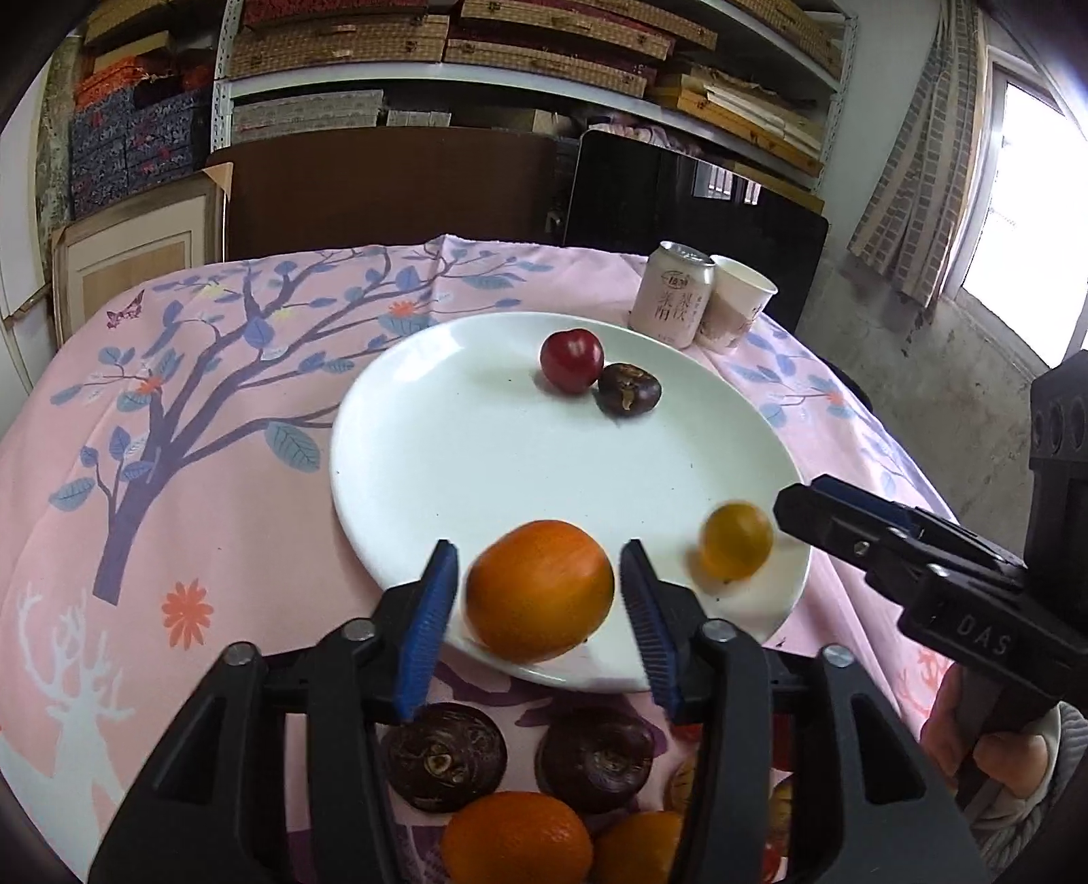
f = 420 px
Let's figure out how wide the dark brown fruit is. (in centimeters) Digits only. 4.2
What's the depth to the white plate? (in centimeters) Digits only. 21.6
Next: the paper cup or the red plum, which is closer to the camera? red plum
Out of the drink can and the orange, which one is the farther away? drink can
